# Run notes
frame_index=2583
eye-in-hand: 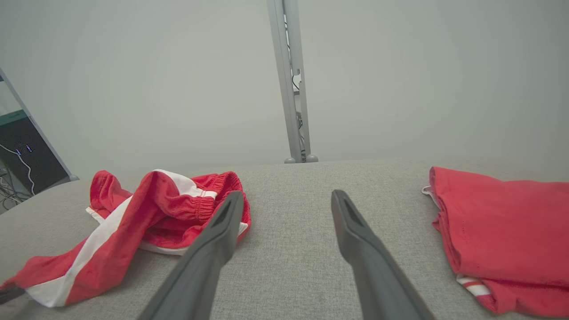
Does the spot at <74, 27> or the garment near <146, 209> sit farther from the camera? the spot at <74, 27>
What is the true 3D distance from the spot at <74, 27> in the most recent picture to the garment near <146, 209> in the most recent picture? 79.9 centimetres
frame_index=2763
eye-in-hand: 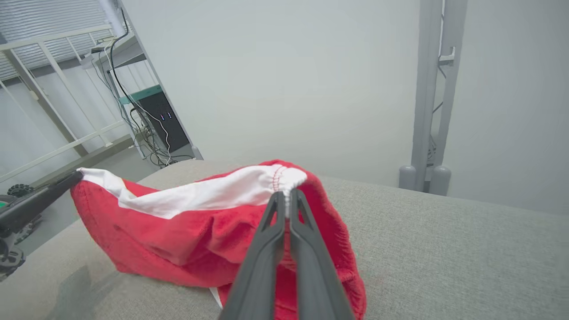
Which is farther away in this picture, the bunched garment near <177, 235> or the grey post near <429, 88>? the grey post
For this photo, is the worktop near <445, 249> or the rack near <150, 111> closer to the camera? the worktop
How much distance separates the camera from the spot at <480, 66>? 39.5 centimetres
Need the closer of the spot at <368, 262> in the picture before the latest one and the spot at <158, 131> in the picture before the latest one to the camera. the spot at <368, 262> in the picture before the latest one
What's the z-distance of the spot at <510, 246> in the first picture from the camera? 18.2 centimetres
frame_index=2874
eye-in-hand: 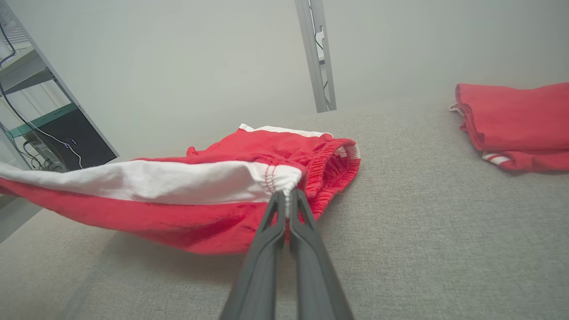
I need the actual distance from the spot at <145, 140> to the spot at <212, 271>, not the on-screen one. 96.3 centimetres
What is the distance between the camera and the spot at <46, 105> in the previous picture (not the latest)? 162.8 centimetres
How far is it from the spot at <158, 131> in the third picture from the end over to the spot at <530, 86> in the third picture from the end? 110.1 centimetres
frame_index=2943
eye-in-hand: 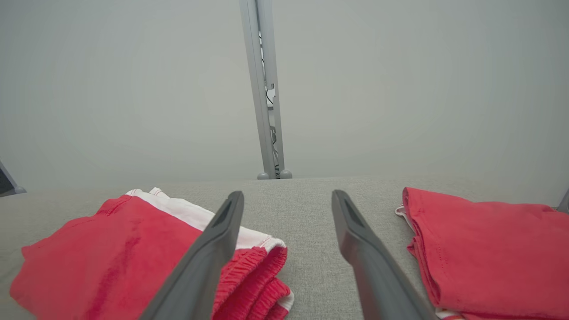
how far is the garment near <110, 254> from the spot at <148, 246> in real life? 3.3 centimetres
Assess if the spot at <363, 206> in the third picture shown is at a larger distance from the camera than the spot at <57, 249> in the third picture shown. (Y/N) N
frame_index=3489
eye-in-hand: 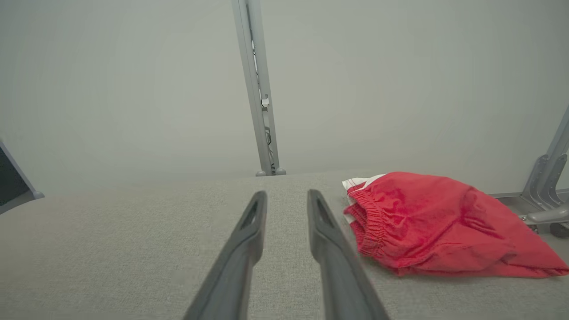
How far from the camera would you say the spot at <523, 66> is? 62.2 centimetres
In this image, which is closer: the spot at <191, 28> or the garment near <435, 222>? the garment near <435, 222>
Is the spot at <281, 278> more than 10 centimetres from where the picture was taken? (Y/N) Y
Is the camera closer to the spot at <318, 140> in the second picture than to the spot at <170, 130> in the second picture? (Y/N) Y
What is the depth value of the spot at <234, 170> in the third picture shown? 12.0 centimetres
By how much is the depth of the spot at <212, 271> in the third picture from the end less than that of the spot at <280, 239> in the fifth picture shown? 9.3 centimetres
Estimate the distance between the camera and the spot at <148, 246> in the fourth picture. 23.2 centimetres
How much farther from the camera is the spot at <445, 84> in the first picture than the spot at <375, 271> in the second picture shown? 34.5 centimetres
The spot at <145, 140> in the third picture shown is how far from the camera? 96.9 centimetres
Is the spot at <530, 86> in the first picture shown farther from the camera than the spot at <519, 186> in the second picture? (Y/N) Y
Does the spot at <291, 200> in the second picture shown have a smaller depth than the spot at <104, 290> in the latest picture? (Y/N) Y
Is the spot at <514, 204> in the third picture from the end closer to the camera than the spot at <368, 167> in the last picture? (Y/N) Y
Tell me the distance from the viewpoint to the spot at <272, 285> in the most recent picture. 25.1 centimetres
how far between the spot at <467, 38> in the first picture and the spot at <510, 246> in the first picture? 57.7 centimetres
